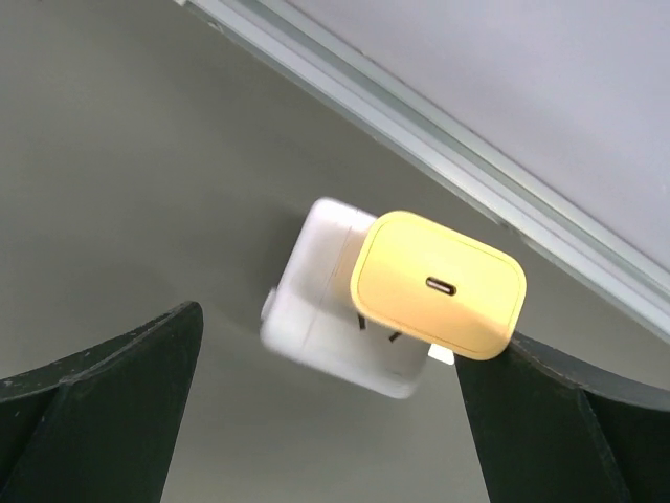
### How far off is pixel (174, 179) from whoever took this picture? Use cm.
About 19.2 cm.

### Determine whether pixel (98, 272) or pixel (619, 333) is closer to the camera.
Pixel (98, 272).

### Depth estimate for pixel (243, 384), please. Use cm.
About 18.8 cm.

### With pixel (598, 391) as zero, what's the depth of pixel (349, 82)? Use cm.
About 14.3 cm.

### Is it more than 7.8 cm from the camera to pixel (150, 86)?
Yes.

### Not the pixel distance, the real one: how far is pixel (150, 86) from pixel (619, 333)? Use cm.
About 27.0 cm.

